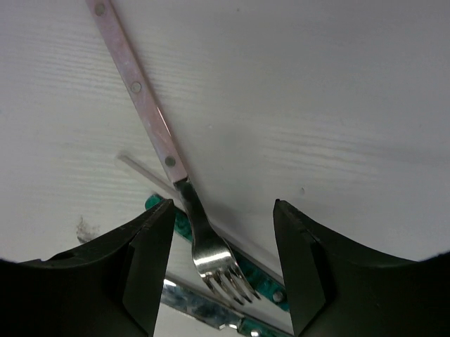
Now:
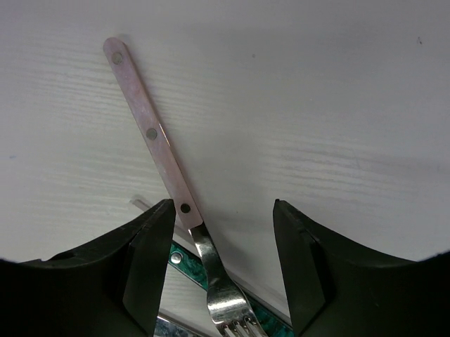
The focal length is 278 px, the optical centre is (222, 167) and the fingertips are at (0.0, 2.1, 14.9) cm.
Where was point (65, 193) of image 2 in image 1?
[53, 149]
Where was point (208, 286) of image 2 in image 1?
[193, 239]
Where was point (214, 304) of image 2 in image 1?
[199, 256]
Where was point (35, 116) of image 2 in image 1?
[20, 71]
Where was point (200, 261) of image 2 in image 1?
[185, 215]
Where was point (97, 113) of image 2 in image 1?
[81, 68]
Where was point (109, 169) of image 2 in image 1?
[95, 125]
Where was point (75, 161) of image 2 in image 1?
[61, 116]
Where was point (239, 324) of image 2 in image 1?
[224, 276]
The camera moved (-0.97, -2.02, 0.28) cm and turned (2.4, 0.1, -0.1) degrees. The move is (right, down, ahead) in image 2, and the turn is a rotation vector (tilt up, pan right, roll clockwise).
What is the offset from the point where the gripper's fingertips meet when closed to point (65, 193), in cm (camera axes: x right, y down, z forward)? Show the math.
Same point in image 1: (53, 149)
Lens distortion: small
Corrected for the turn = (53, 149) rotated by (-2.4, -0.1, 0.1) degrees = (53, 160)
Shift in y = 160 - 193 = -33 px
Pixels from centre = 160 - 167 = -7 px
Depth = (focal length · move down - pixels from centre · move ahead) / shift = (278 · (-2.02) - (-7) · 0.28) / (-33) = (-561.56 - (-1.96)) / (-33) = -559.6 / (-33) = 17.0 cm
Right of the camera = (x - centre x) · depth / focal length = (65 - 222) · 17.0 / 278 = -9.6 cm
Down from the camera = (y - centre y) · depth / focal length = (193 - 167) · 17.0 / 278 = 1.6 cm
From the fingertips = (right, down, depth) - fingertips = (-9.6, 1.6, 17.0) - (0.0, 2.1, 14.9) = (-9.6, -0.5, 2.1) cm
If I closed now, would that point be between the fingertips? no
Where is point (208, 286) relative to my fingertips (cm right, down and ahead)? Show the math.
Same point in image 1: (193, 239)
Lens distortion: small
Corrected for the turn = (193, 239) rotated by (-2.4, -0.1, 0.1) degrees = (192, 252)
Shift in y = 252 - 286 = -34 px
Pixels from centre = 252 - 167 = 85 px
Depth = (focal length · move down - pixels from centre · move ahead) / shift = (278 · (-2.02) - 85 · 0.28) / (-34) = (-561.56 - 23.8) / (-34) = -585.36 / (-34) = 17.2 cm
Right of the camera = (x - centre x) · depth / focal length = (208 - 222) · 17.2 / 278 = -0.9 cm
Down from the camera = (y - centre y) · depth / focal length = (286 - 167) · 17.2 / 278 = 7.4 cm
From the fingertips = (right, down, depth) - fingertips = (-0.9, 7.4, 17.2) - (0.0, 2.1, 14.9) = (-0.9, 5.3, 2.3) cm
If I closed now, would that point be between the fingertips? no
